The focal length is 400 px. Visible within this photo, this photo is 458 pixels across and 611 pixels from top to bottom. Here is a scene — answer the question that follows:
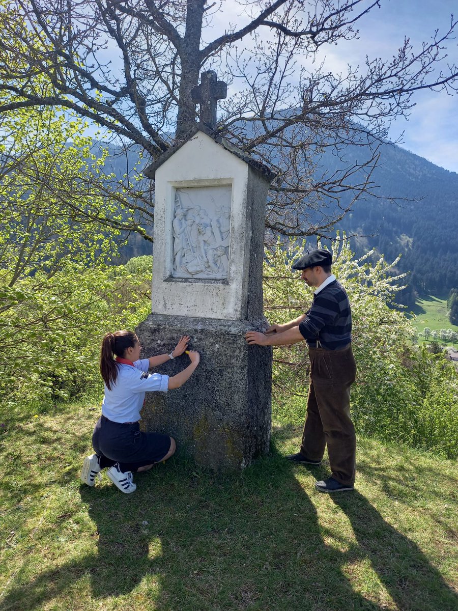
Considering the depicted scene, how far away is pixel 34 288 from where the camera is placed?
18.7 ft

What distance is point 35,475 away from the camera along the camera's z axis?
3662 mm

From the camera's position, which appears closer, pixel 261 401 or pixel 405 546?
pixel 405 546

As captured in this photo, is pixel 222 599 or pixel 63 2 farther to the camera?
pixel 63 2

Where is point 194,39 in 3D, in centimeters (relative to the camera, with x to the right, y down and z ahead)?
(-45, -348, 520)

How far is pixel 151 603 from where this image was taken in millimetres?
2195

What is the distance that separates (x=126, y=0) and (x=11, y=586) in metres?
5.26

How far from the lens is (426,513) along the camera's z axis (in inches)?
123

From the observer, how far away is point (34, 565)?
2.51m

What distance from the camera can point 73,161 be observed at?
28.6ft

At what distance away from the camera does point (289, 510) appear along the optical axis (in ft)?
9.87

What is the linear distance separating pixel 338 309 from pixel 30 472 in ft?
10.5

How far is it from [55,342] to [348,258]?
8.86 meters

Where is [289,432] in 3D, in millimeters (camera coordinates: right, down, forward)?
(714, 1497, 4703)

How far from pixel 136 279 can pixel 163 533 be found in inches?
314

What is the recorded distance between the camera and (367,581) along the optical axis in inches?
92.1

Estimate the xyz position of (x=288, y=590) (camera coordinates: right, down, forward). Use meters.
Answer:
(0.34, 1.63, 2.28)

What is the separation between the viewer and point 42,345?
216 inches

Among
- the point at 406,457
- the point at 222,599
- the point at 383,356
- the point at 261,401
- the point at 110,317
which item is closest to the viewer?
the point at 222,599

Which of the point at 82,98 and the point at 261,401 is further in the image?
the point at 82,98

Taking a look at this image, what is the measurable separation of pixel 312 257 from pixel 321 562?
2152 mm

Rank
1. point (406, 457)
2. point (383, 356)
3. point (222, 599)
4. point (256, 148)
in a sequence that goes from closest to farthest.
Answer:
point (222, 599), point (406, 457), point (256, 148), point (383, 356)

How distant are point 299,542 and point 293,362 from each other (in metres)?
6.37
